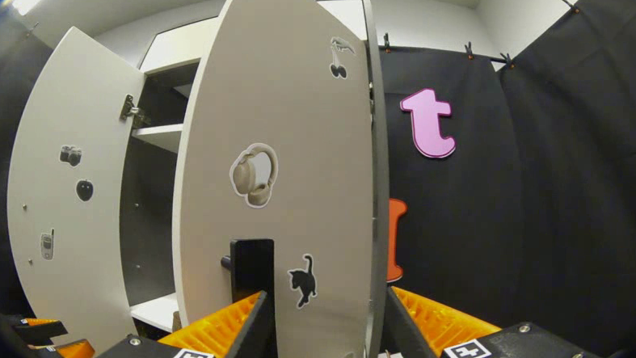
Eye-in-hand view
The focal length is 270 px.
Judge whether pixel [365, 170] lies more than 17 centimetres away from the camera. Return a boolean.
True

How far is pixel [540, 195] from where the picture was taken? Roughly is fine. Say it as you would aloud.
Sixty centimetres.

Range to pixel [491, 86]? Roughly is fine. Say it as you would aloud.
Seventy-seven centimetres.

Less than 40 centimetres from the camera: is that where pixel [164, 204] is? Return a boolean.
False

